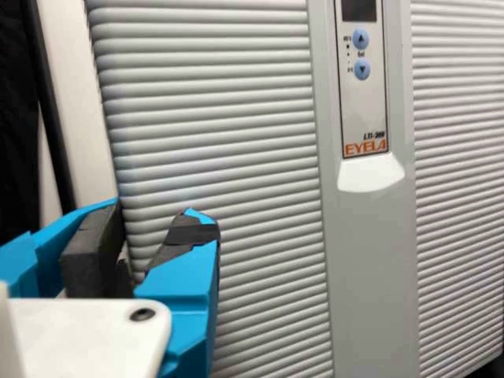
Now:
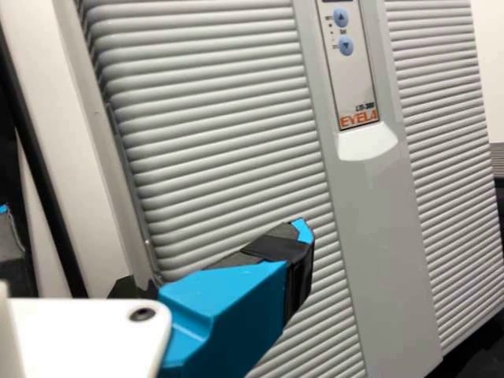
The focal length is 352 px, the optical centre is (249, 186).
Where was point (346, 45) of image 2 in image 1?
[362, 69]
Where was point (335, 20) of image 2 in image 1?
[354, 41]
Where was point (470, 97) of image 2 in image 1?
[494, 135]
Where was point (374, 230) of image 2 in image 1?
[366, 265]
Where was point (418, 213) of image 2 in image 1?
[416, 252]
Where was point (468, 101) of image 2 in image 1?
[491, 139]
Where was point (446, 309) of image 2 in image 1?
[431, 353]
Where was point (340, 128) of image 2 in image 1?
[344, 156]
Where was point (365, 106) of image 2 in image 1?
[374, 135]
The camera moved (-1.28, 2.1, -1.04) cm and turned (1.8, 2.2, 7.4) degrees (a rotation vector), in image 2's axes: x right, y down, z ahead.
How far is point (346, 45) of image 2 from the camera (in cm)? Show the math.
Match in image 1: (362, 69)
Lens distortion: small
Corrected for the turn = (362, 69) rotated by (-1.8, -2.2, -7.4) degrees = (331, 70)
Disparity in y = 70 - 45 = 25 px
Pixels from centre = 70 - 186 = -116 px
Depth = (focal length × move down - pixels from centre × move ahead) / disparity = (352 × 2.1 - (-116) × (-1.04)) / 25 = (739.2 - 120.64) / 25 = 618.56 / 25 = 24.7 cm
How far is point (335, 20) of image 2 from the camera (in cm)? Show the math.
Match in image 1: (354, 41)
Lens distortion: small
Corrected for the turn = (354, 41) rotated by (-1.8, -2.2, -7.4) degrees = (320, 44)
Disparity in y = 44 - 20 = 24 px
Pixels from centre = 44 - 186 = -142 px
Depth = (focal length × move down - pixels from centre × move ahead) / disparity = (352 × 2.1 - (-142) × (-1.04)) / 24 = (739.2 - 147.68) / 24 = 591.52 / 24 = 24.6 cm
